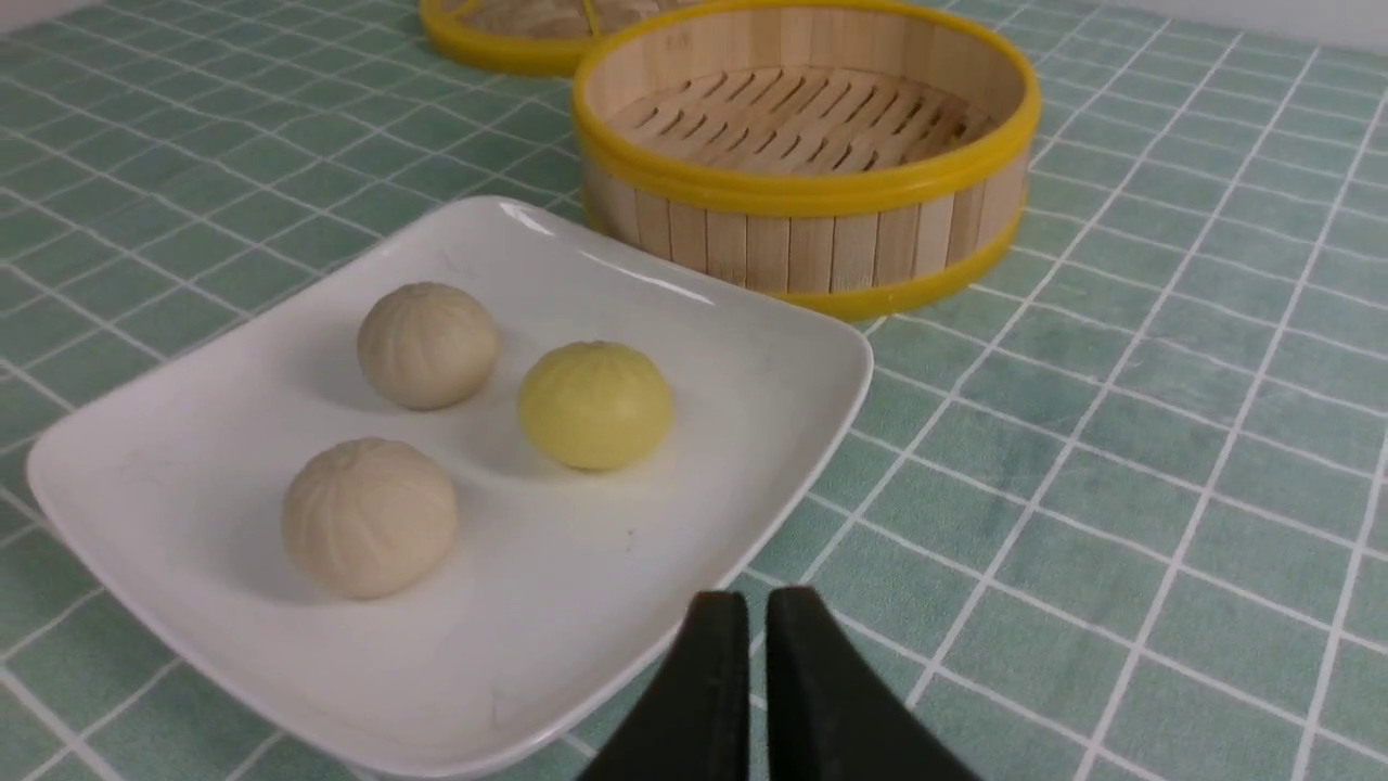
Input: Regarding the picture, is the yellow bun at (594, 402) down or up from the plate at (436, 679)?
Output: up
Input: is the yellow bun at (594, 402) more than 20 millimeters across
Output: yes
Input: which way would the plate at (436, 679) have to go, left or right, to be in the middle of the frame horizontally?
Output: right
